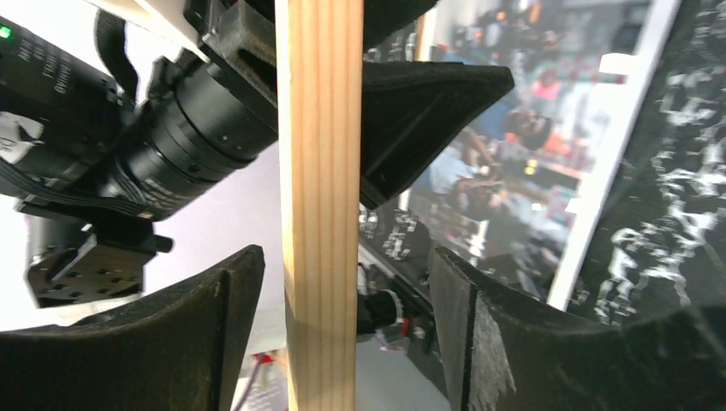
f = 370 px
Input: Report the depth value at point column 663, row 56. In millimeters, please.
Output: 294 mm, roughly.
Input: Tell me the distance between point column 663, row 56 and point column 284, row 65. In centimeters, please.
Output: That's roughly 33.9 cm.
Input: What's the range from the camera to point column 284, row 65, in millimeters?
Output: 96 mm from the camera.
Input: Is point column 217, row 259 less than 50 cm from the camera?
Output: No
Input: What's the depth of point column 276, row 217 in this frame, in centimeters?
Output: Looks like 83.5 cm.
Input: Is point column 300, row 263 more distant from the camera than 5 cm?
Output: Yes
